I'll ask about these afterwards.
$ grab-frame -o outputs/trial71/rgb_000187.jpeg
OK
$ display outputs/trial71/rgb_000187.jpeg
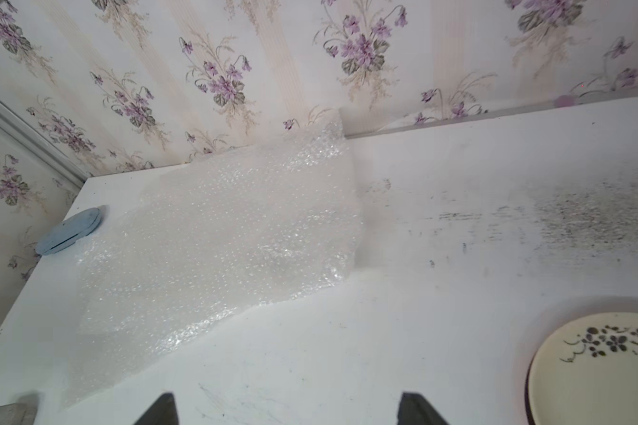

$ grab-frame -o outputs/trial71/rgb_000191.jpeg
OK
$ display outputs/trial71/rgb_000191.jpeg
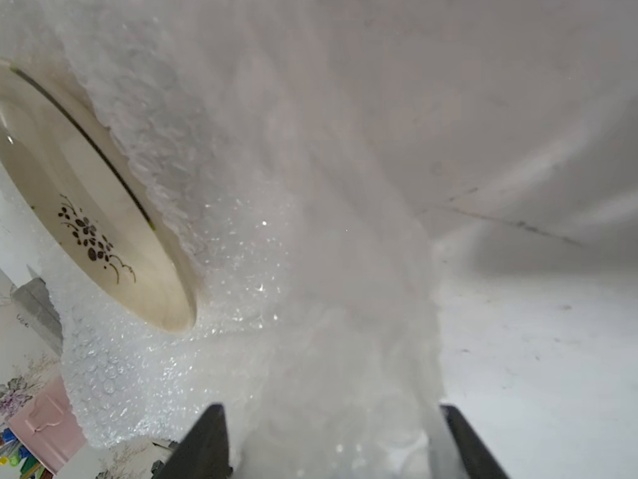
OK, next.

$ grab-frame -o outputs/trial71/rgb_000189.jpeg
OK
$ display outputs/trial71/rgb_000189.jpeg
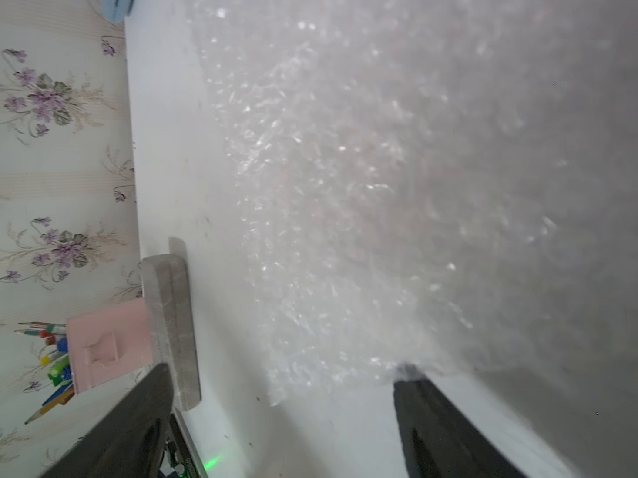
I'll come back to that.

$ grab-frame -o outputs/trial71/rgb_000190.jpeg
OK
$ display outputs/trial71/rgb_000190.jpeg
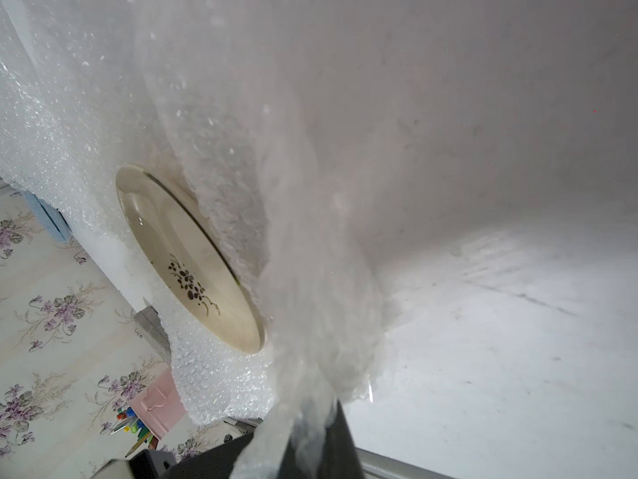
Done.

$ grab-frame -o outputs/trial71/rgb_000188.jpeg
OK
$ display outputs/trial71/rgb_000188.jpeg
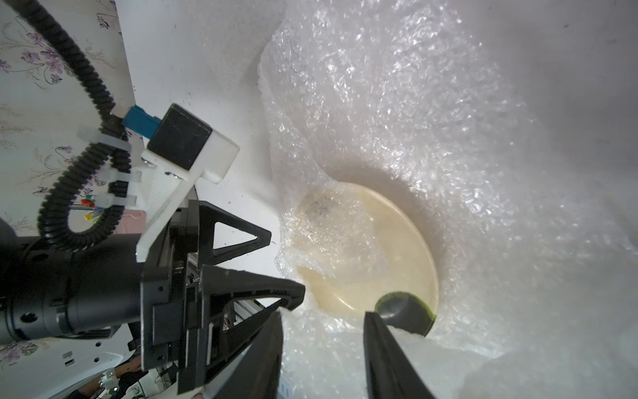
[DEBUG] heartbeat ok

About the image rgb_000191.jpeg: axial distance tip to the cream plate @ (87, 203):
15 cm
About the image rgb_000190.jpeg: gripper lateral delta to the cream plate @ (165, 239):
Left: 13 cm
